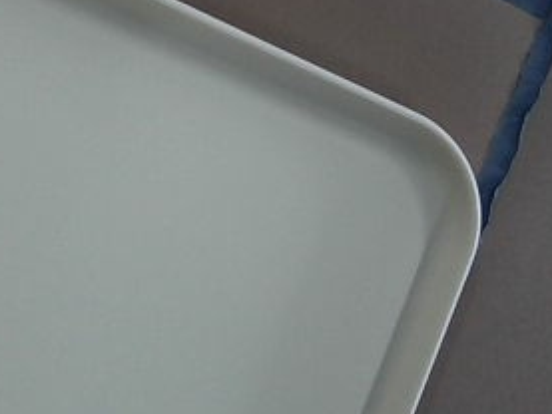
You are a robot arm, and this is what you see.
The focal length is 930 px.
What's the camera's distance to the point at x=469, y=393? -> 0.303 m
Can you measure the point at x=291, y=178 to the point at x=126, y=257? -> 0.054 m
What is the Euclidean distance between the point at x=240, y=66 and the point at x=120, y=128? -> 0.039 m
